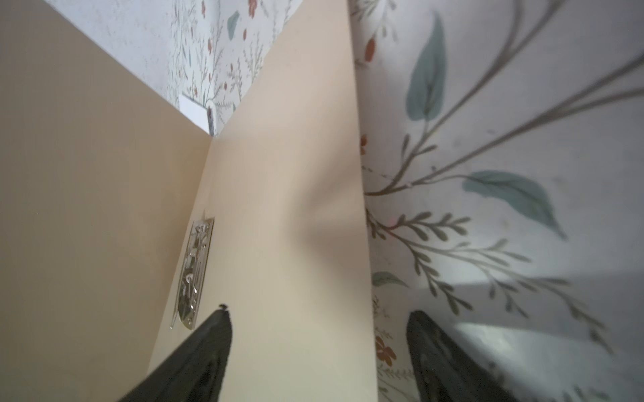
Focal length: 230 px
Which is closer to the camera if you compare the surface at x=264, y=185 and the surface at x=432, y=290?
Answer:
the surface at x=432, y=290
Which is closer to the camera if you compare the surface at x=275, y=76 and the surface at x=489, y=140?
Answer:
the surface at x=489, y=140
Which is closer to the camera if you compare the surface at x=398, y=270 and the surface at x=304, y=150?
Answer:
the surface at x=398, y=270
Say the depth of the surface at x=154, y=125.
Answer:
0.225 m
